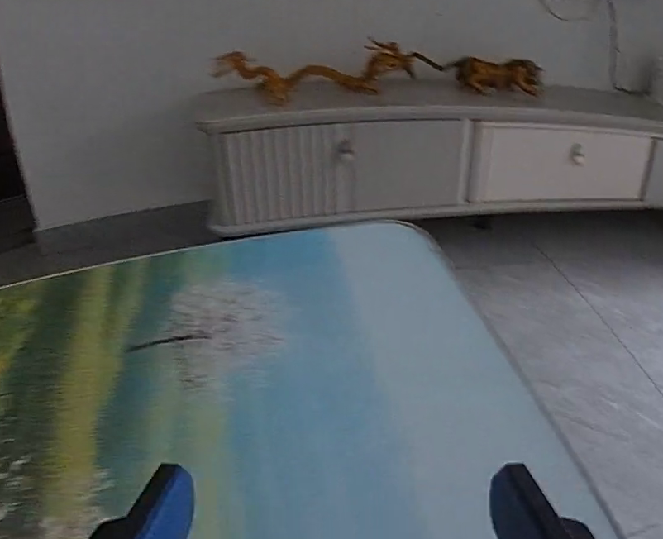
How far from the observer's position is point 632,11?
1.30m

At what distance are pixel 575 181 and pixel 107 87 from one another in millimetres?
1294

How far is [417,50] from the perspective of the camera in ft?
4.24

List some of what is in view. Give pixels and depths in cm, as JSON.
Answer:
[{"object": "single table", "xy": [266, 356], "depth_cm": 33.2}]

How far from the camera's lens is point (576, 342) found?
1.02 metres

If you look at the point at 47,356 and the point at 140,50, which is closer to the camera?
the point at 47,356

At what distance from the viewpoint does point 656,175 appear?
4.254 feet

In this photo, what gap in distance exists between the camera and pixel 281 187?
1.16m

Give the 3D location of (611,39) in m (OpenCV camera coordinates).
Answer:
(0.889, -0.780, 1.351)

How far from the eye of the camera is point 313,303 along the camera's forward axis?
0.38 metres

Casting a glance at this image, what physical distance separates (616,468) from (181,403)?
781mm

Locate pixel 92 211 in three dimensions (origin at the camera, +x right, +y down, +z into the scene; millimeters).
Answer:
(-716, -191, 1404)

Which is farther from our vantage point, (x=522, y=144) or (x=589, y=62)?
(x=589, y=62)

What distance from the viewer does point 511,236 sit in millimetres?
1411

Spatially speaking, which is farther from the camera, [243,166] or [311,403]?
[243,166]

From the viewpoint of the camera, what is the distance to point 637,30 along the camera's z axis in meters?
1.33

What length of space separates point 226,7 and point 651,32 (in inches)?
53.42

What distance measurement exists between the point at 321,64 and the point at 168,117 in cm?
43.0
